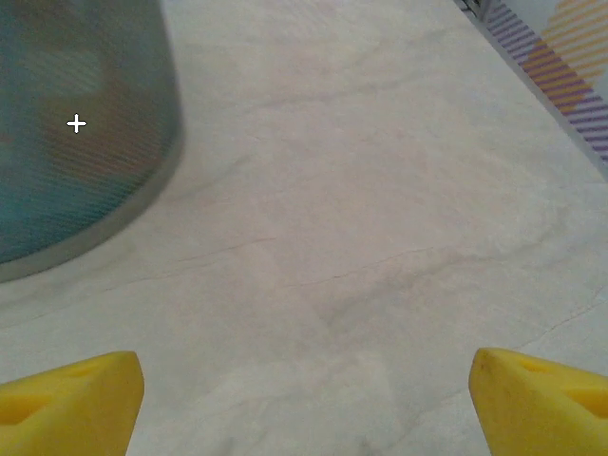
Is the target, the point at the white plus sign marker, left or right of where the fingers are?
left
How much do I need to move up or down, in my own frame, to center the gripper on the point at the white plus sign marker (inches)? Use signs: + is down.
-1.6
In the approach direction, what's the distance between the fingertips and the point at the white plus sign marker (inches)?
4.3
